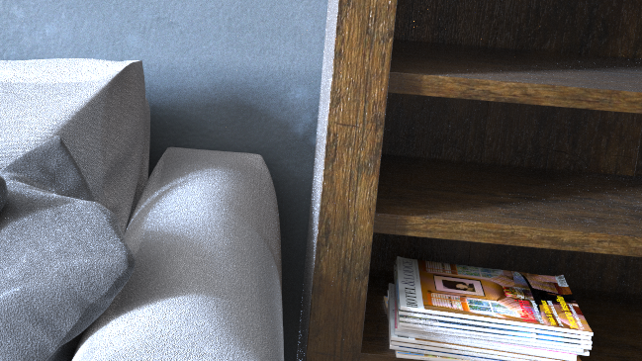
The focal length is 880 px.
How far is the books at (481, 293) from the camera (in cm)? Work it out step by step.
Endpoints: (396, 287), (580, 309)
Physical span ≈ 32.3 cm
Span in the image = √((580 - 396)² + (309 - 287)²) = 185 px
Depth = focal length · physical span / span in the image = 880 · 32.3 / 185 = 153.6 cm
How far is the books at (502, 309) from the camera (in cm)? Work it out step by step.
Endpoints: (388, 304), (590, 326)
Physical span ≈ 35.3 cm
Span in the image = √((590 - 388)² + (326 - 304)²) = 203 px
Depth = focal length · physical span / span in the image = 880 · 35.3 / 203 = 153.0 cm
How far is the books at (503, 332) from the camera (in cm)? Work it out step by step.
Endpoints: (398, 322), (590, 346)
Physical span ≈ 33.9 cm
Span in the image = √((590 - 398)² + (346 - 322)²) = 193 px
Depth = focal length · physical span / span in the image = 880 · 33.9 / 193 = 154.6 cm
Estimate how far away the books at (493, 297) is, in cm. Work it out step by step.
Endpoints: (396, 287), (579, 308)
Physical span ≈ 32.1 cm
Span in the image = √((579 - 396)² + (308 - 287)²) = 184 px
Depth = focal length · physical span / span in the image = 880 · 32.1 / 184 = 153.5 cm
